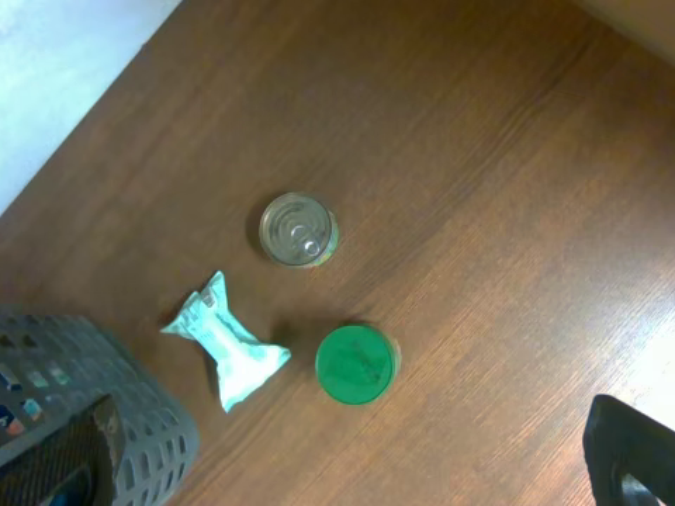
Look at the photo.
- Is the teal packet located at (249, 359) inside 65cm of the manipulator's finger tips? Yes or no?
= Yes
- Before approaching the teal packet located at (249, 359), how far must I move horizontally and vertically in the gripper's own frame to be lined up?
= 10.5cm to the left; 20.7cm down
